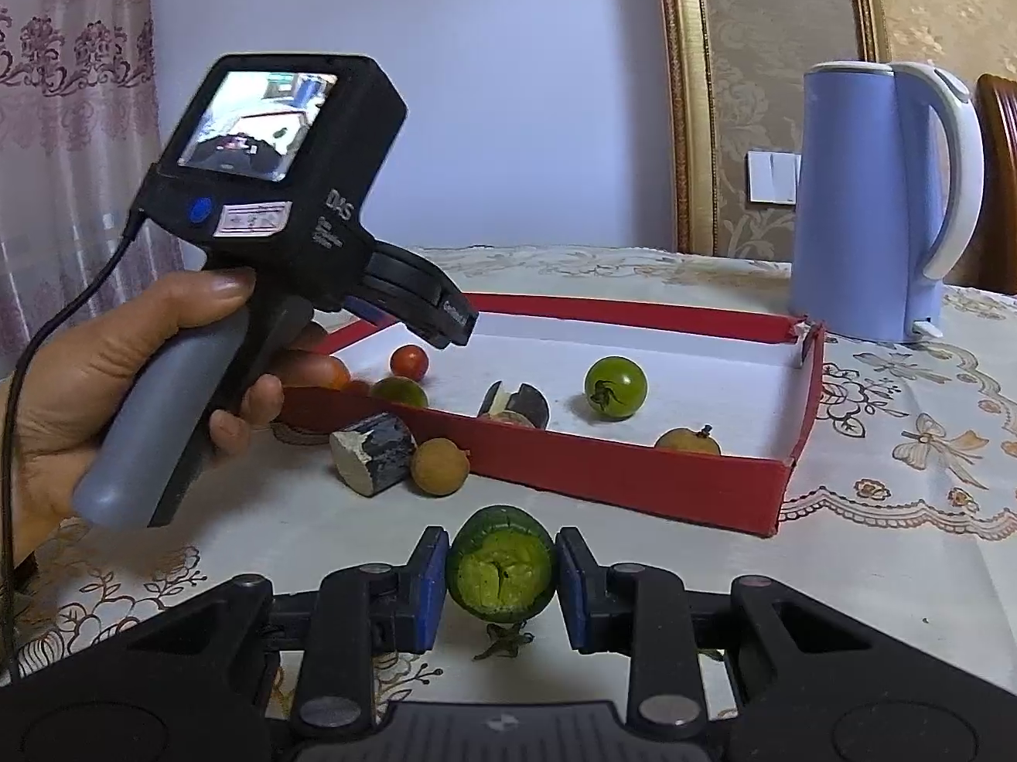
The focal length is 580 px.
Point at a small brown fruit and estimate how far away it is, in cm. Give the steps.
Pixel: (440, 465)
Edges: (411, 467), (469, 467)
Size in pixels = 469 - 411 = 58 px
Real size ≈ 2.7 cm
Depth = focal length × real size / size in pixels = 580 × 2.7 / 58 = 27.0 cm
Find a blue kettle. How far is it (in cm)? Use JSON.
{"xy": [878, 245], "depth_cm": 38.0}
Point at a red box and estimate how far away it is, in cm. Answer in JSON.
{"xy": [556, 336], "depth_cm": 44.3}
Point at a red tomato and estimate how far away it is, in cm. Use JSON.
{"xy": [411, 360], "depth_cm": 38.5}
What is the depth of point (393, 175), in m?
1.146
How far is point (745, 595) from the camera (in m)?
0.082
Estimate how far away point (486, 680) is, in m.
0.169
